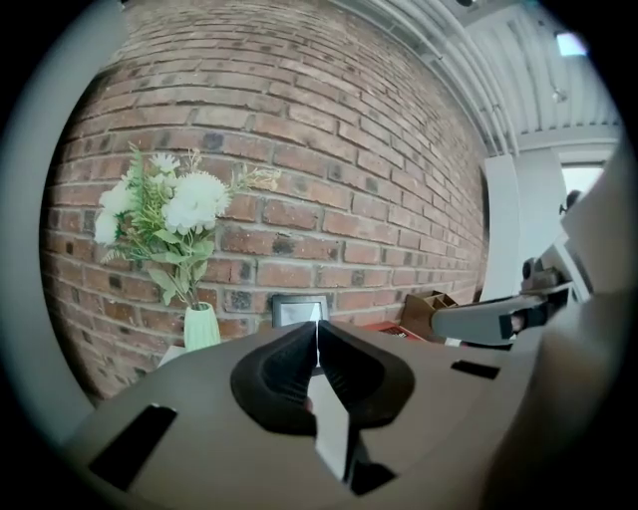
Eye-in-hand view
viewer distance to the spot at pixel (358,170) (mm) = 326
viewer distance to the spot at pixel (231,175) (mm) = 230
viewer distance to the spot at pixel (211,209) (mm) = 153
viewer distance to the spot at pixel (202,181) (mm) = 140
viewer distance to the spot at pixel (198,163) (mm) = 203
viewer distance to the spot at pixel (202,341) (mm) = 163
